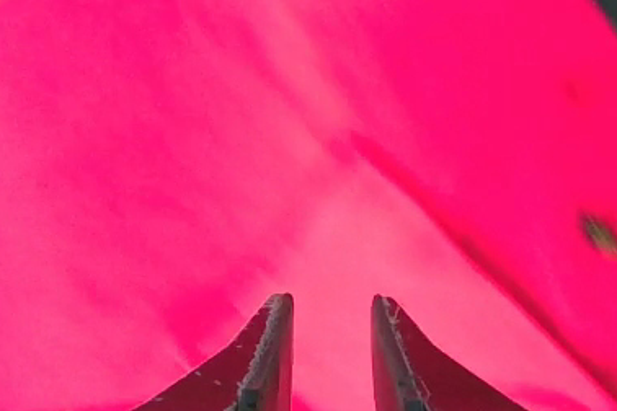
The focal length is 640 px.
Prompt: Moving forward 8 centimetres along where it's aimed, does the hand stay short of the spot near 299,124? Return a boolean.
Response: true

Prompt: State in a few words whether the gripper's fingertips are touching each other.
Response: No, they're apart.

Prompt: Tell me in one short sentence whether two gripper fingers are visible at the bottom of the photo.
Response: Yes, two gripper fingers are visible at the bottom.

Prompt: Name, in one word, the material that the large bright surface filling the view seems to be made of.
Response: Fabric

